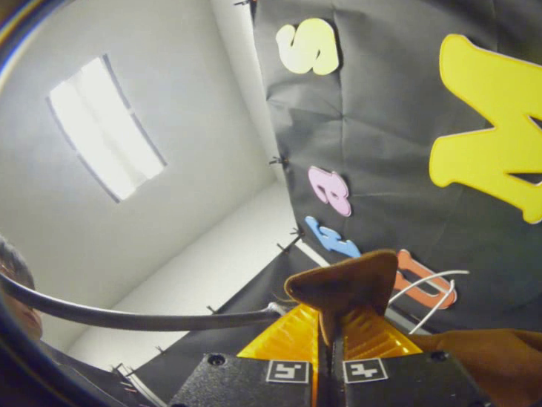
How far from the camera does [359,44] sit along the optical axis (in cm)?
39.3

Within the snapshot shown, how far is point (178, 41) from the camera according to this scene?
1.377 meters

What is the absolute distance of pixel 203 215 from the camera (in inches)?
92.29

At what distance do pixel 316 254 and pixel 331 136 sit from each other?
0.871m

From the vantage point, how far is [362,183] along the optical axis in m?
0.679

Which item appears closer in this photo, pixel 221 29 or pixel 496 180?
pixel 496 180

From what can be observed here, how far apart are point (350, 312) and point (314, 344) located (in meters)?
0.036

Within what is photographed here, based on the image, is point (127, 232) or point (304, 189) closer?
point (304, 189)

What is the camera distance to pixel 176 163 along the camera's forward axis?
6.387ft

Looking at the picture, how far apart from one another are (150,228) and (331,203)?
1.759 m

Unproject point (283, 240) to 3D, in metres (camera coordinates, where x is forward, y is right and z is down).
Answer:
(1.544, 0.076, 0.270)

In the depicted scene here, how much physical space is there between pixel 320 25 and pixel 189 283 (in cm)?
219.1

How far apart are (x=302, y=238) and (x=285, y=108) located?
0.920 metres

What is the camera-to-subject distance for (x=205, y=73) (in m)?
1.700

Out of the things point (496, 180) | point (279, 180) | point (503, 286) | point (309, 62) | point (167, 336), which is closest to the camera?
point (496, 180)

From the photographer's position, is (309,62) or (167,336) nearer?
(309,62)

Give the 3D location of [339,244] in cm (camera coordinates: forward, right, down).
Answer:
(105.8, 30.8, 21.8)

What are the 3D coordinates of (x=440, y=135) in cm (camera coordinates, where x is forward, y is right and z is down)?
(35.7, 31.7, -15.0)

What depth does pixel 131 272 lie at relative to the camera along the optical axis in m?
1.996

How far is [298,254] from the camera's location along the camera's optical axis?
1400 mm

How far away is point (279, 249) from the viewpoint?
4.941ft

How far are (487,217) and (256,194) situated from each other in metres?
2.393

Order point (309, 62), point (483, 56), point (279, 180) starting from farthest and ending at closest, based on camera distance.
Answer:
point (279, 180) → point (309, 62) → point (483, 56)
